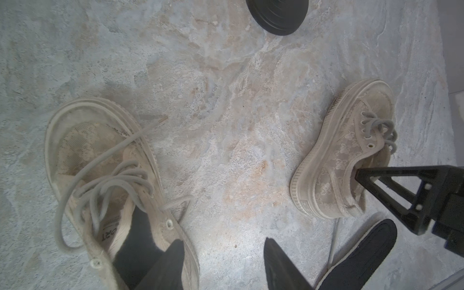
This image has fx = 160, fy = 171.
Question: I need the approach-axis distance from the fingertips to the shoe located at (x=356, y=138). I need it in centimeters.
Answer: 16.1 cm along the approach axis.

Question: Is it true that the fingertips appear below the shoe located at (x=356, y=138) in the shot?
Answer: Yes.

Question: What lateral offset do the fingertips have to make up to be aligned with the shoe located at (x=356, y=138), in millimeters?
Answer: About 196 mm right.

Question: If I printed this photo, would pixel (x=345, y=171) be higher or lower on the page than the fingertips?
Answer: In the photo, pixel (x=345, y=171) appears higher than the fingertips.

